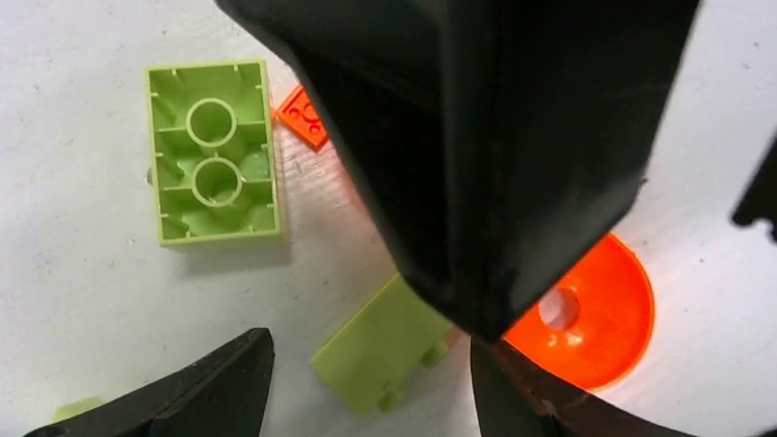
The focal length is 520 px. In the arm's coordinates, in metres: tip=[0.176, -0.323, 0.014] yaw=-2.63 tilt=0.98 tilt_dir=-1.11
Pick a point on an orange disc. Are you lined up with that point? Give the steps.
Orange disc: at (588, 346)
Where the gripper would land if it went straight down: (377, 341)
Gap right in the image ≈ 0.062 m
Gap up in the image ≈ -0.003 m
Image right, in the arm's axes = (cos(yaw), sin(yaw)) = (cos(-2.63), sin(-2.63)) = (-0.872, -0.490)
Image up, in the arm's axes = (-sin(yaw), cos(yaw)) = (0.490, -0.872)
Move = gap right * image right + gap up * image up = 0.062 * (-0.872, -0.490) + (-0.003) * (0.490, -0.872) = (-0.056, -0.028) m
New position = tip + move = (0.176, -0.323) + (-0.056, -0.028) = (0.120, -0.351) m
Distance to move = sqrt((-0.056)^2 + (-0.028)^2) = 0.063 m
Lined up (within 0.02 m)? 0.063 >= 0.02, so no
